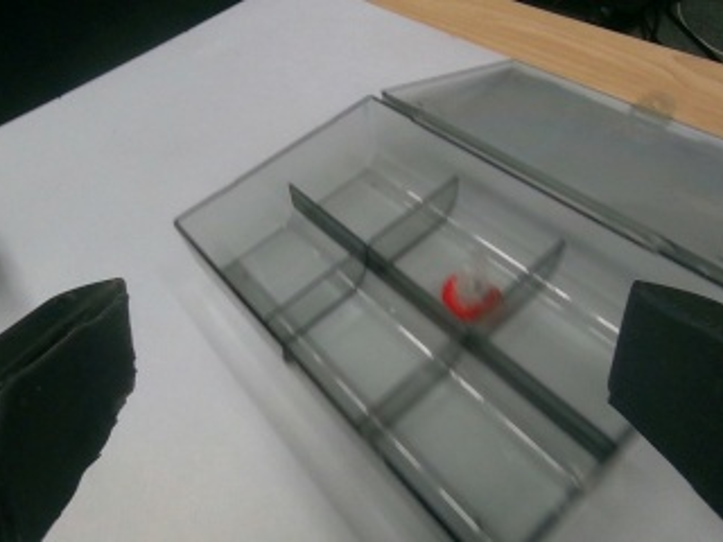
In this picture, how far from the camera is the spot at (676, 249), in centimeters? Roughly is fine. Roughly 18 cm.
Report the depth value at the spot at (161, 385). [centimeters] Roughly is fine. Roughly 22 cm.
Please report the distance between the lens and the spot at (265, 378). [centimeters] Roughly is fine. Roughly 22 cm.
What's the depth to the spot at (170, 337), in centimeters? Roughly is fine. Roughly 23 cm.
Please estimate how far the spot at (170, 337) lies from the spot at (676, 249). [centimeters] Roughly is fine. Roughly 22 cm.
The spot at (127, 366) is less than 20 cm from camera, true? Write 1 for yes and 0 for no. 1
